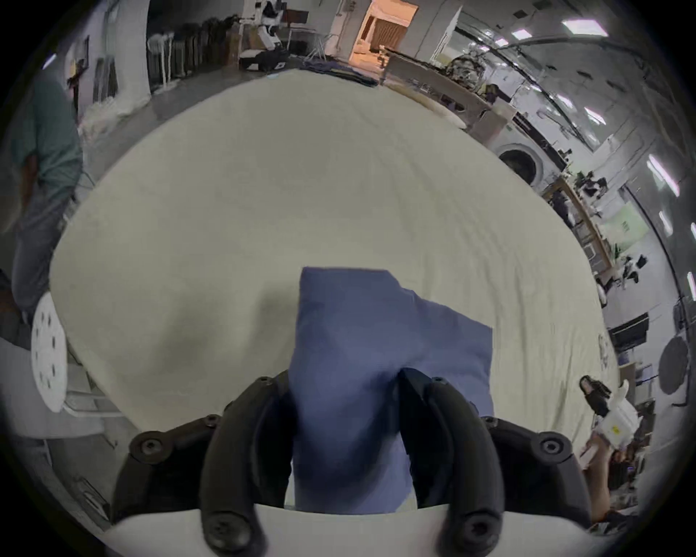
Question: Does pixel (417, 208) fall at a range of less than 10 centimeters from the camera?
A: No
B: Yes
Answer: A

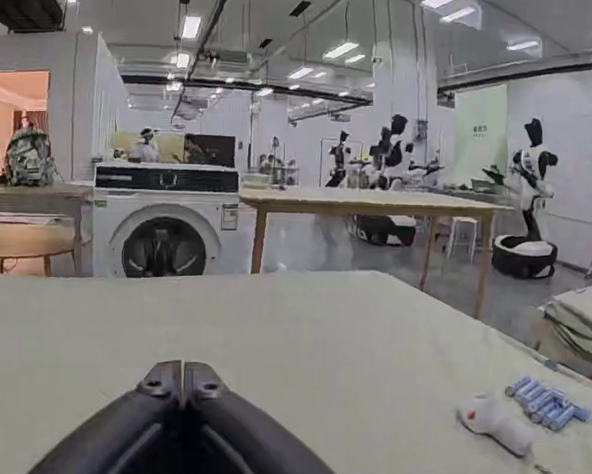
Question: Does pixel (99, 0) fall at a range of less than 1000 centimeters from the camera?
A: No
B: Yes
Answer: B

